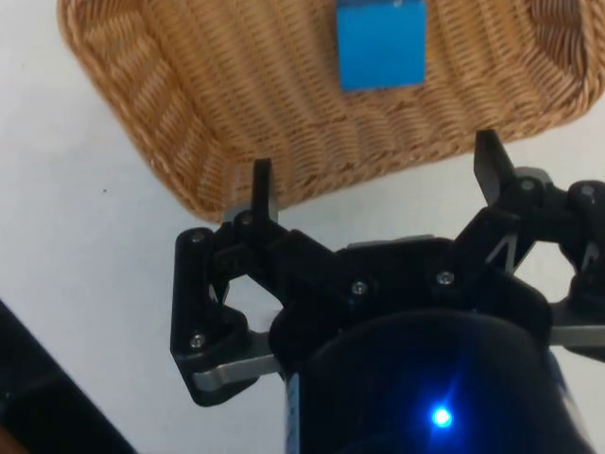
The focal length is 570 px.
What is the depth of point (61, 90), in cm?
43.5
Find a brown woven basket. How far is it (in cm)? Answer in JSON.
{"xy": [215, 85], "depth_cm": 40.9}
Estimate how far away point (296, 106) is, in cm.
41.7
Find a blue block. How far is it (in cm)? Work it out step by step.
Position in the image: (381, 32)
Edges: (338, 44), (424, 44)
Apparent size = 424 - 338 = 86 px
True size ≈ 4.9 cm
Depth = focal length * true size / apparent size = 570 * 4.9 / 86 = 32.5 cm
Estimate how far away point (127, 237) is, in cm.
51.8
